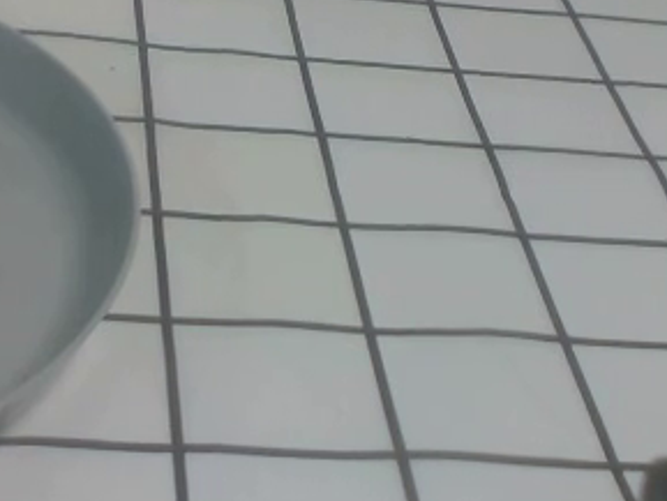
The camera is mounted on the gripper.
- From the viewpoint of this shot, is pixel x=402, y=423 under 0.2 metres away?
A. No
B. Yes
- A
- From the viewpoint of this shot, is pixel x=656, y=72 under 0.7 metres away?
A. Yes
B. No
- A
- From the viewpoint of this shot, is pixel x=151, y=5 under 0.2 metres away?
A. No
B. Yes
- A
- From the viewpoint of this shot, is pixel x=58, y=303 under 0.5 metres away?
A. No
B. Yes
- B
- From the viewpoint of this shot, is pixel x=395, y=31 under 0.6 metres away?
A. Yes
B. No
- A
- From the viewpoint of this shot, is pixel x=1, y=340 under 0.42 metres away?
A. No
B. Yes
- B
